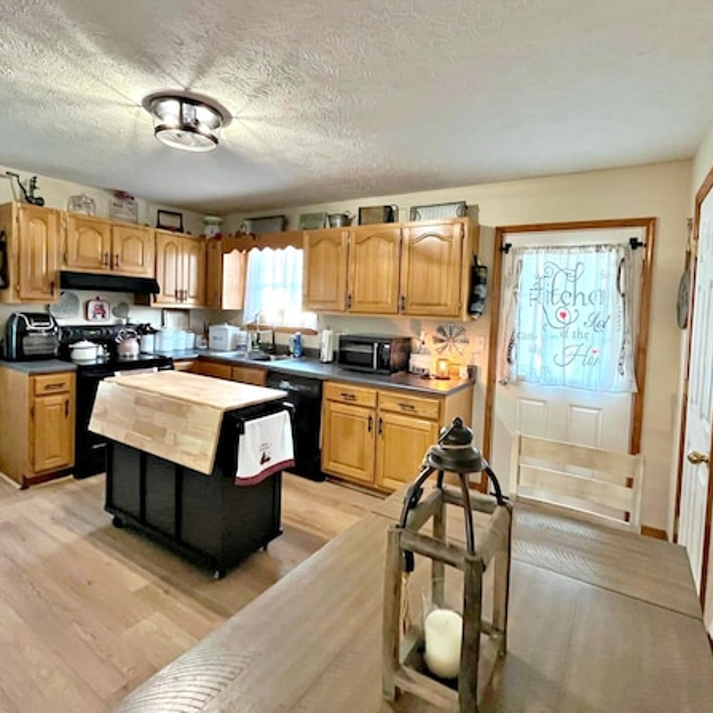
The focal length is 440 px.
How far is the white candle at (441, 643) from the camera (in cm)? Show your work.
Opposite edges: (443, 608), (442, 679)
True size ~ 13.1 cm
Apparent size = sqrt((443 - 442)**2 + (679 - 608)**2) = 71 px
Depth = focal length * true size / apparent size = 440 * 13.1 / 71 = 81.2 cm
